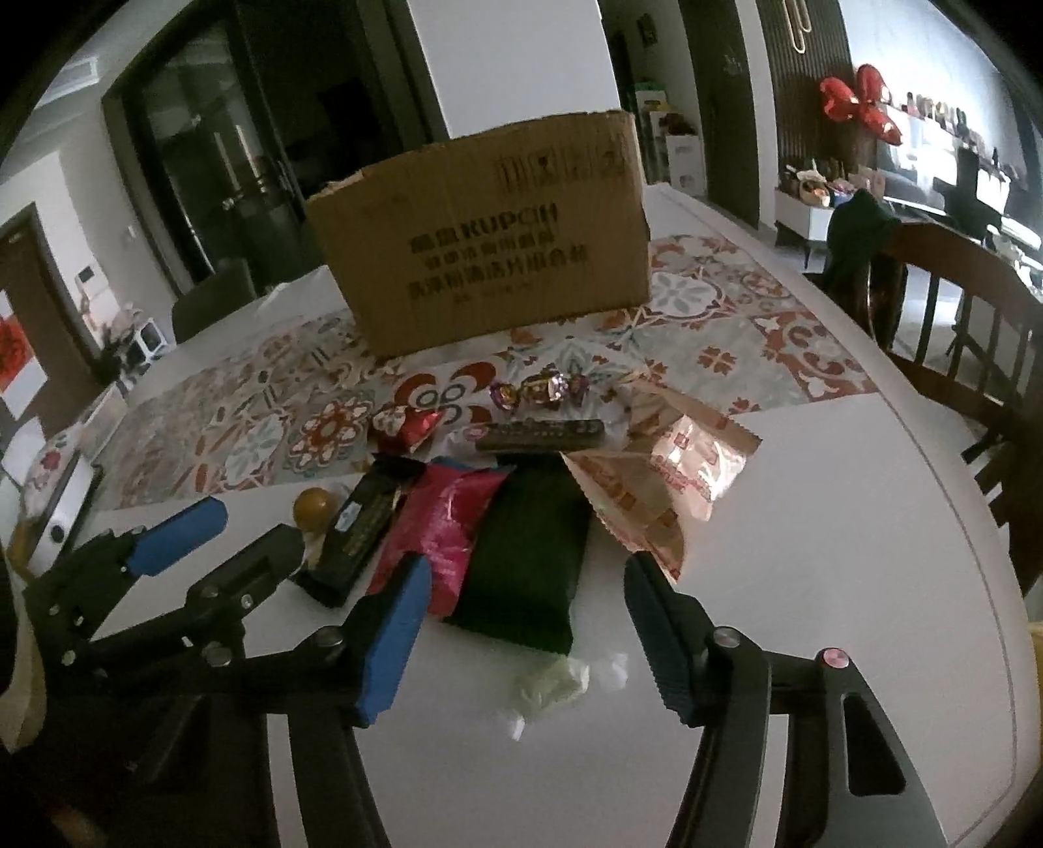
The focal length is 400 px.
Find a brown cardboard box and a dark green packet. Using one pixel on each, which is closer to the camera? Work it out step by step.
Brown cardboard box: pixel (515, 225), depth ≈ 23.5 cm
Dark green packet: pixel (527, 560), depth ≈ 15.6 cm
Compare the depths: 15.6 < 23.5
Closer: dark green packet
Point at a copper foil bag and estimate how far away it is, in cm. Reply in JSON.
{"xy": [682, 454], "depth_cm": 14.7}
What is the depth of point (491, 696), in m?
0.132
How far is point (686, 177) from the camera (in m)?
2.634
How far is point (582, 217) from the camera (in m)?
0.232
